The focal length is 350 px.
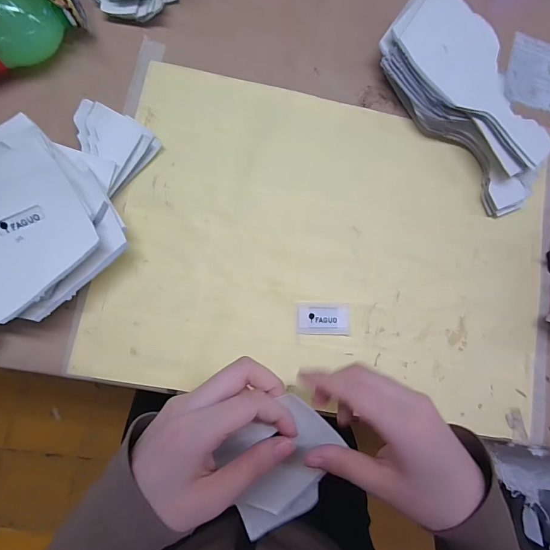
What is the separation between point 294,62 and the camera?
37.4 cm

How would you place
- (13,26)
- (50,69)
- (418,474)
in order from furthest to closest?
(50,69), (13,26), (418,474)

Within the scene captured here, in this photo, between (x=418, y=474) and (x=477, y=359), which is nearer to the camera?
(x=418, y=474)

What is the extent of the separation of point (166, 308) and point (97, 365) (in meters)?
0.076

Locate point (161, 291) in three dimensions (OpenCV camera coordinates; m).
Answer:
(-0.105, 0.015, 0.340)

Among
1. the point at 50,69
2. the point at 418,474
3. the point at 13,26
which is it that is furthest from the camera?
the point at 50,69

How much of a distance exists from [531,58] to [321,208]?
12.20 inches

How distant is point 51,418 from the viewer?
38.07 inches

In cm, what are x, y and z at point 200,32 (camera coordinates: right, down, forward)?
(-7.7, -25.7, 37.6)

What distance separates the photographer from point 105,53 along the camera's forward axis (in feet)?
1.214

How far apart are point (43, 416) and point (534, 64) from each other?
123.1 cm

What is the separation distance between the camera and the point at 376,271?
0.348 metres

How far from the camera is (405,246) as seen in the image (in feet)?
1.150

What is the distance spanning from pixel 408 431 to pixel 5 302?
312mm

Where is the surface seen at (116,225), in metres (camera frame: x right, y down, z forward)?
(-0.137, -0.044, 0.320)

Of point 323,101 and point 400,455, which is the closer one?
point 400,455

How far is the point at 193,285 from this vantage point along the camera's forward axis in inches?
13.42

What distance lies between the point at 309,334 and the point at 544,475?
20.56 inches

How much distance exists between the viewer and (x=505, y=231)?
1.168ft

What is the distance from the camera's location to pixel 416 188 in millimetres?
359

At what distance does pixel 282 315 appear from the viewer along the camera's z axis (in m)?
0.341

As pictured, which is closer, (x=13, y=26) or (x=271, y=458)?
(x=271, y=458)

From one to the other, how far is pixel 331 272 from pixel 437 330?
0.400ft
